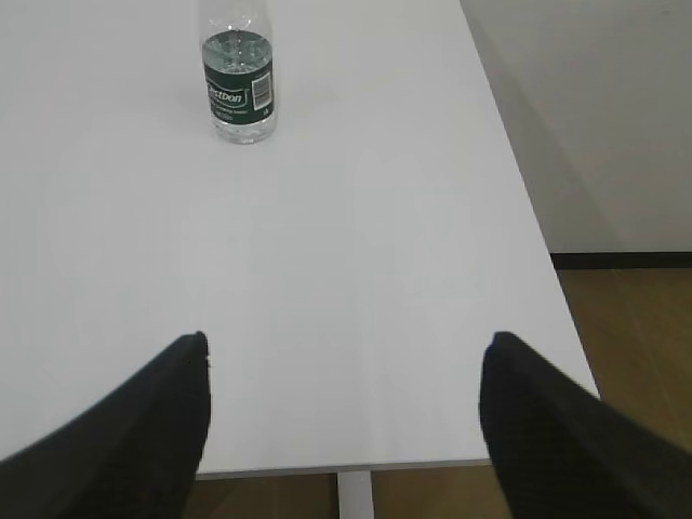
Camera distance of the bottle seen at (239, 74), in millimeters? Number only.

412

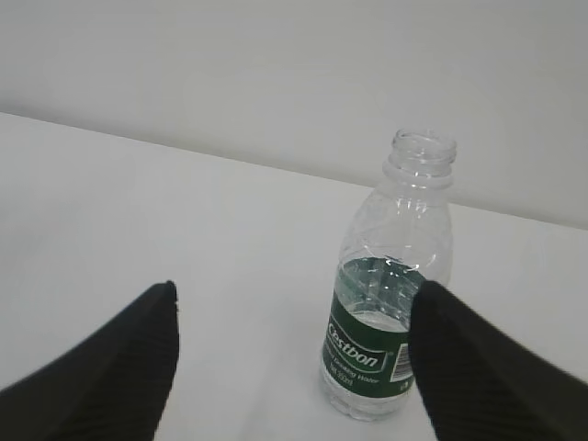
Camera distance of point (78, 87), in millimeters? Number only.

571

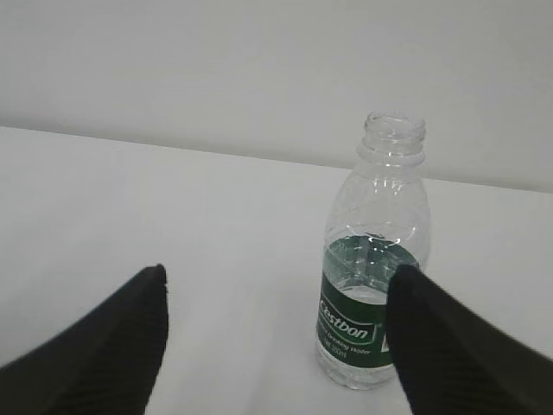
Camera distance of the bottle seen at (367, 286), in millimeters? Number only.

223

